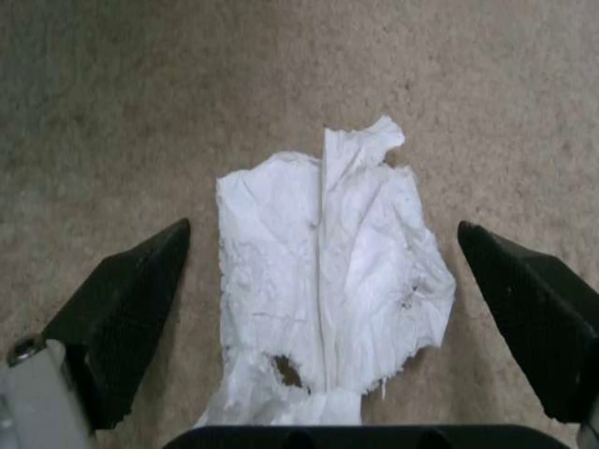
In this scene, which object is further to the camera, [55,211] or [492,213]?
[492,213]

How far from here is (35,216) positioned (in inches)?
4.81

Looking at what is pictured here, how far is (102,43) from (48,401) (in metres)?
0.140

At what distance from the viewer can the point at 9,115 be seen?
0.133m

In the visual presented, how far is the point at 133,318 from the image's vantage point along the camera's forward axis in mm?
83

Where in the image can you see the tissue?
(330, 275)

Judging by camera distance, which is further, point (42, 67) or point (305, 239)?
point (42, 67)

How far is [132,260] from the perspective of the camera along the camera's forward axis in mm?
89

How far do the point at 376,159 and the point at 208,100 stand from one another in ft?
0.275

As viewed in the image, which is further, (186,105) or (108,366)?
(186,105)

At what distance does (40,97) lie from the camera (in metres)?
0.137

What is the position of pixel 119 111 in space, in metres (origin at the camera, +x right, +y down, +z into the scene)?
(-0.085, -0.040, 0.140)

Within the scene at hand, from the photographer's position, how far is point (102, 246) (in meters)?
0.122

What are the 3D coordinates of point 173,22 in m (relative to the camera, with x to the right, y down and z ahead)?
(-0.068, -0.081, 0.158)

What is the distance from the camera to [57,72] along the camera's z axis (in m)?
0.142

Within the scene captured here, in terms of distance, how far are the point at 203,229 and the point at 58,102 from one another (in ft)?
0.272

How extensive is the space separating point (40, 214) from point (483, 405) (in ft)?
0.634

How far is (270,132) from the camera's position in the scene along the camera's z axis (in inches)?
5.82
